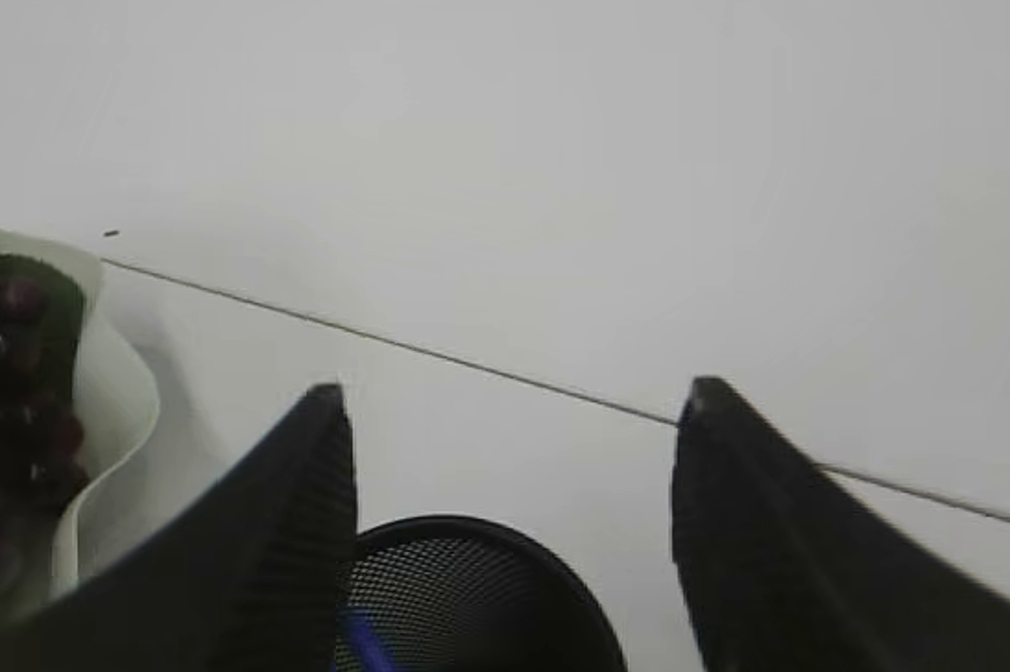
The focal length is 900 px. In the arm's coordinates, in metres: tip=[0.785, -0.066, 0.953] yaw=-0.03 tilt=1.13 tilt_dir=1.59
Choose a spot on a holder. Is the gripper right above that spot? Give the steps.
Holder: pixel (477, 610)
Going straight down, the gripper lands at: (547, 617)
Gap right in the image ≈ -0.016 m
Gap up in the image ≈ 0.006 m
Image right, in the arm's axes = (cos(yaw), sin(yaw)) = (cos(-0.03), sin(-0.03)) = (1.000, -0.030)
Image up, in the arm's axes = (-sin(yaw), cos(yaw)) = (0.030, 1.000)
Move = gap right * image right + gap up * image up = -0.016 * (1.000, -0.030) + 0.006 * (0.030, 1.000) = (-0.016, 0.006) m
Target = tip + move = (0.785, -0.066) + (-0.016, 0.006) = (0.769, -0.060) m
Distance to move = sqrt((-0.016)^2 + 0.006^2) = 0.017 m
Lined up (within 0.02 m)? 0.017 < 0.02, so yes
